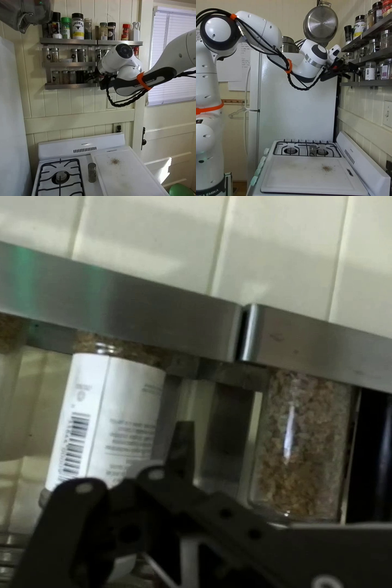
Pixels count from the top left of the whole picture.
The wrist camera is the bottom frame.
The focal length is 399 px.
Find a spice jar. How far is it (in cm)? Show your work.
Position in the image: (301, 447)
Edge pixels: (292, 517), (311, 376)
Size in pixels = sqrt((311 - 292)**2 + (517 - 376)**2) = 142 px
Actual size ~ 6.1 cm
Depth = focal length * actual size / size in pixels = 399 * 6.1 / 142 = 17.1 cm
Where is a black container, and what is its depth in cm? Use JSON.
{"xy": [380, 462], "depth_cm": 21.2}
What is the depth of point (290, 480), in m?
0.171
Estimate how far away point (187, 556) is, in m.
0.097
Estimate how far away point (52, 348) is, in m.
0.212
